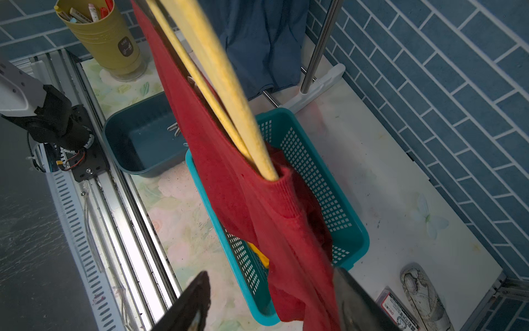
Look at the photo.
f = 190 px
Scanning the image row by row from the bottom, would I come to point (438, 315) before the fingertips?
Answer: Yes
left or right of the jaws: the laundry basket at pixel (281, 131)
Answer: Right
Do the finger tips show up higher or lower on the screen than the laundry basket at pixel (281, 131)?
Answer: Lower
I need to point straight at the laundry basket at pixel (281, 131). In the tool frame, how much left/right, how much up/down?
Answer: Right: 35 millimetres / down: 43 millimetres
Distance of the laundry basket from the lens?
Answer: 488 millimetres
